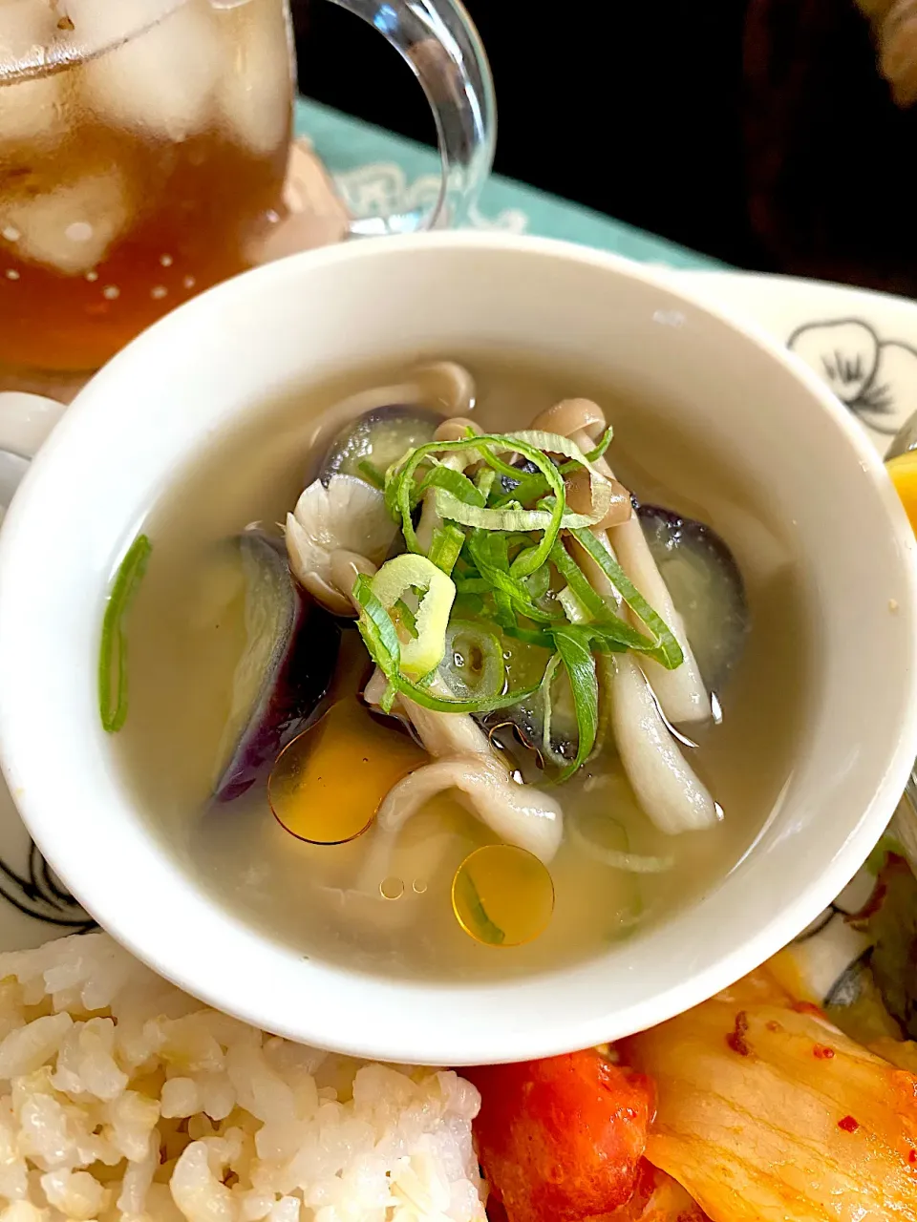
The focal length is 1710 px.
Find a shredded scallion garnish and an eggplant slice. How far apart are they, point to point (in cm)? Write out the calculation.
Shredded scallion garnish: pixel (502, 580), depth ≈ 20.6 cm
Eggplant slice: pixel (273, 664), depth ≈ 21.0 cm
Difference in the image plane ≈ 3.0 cm
Depth difference = 21.0 − 20.6 = 0.4 cm
Total distance = √(difference in the image plane² + depth difference²) = √(3.0² + 0.4²) = 3.0 cm
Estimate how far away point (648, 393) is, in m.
0.230
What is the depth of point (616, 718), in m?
0.212
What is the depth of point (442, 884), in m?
0.213
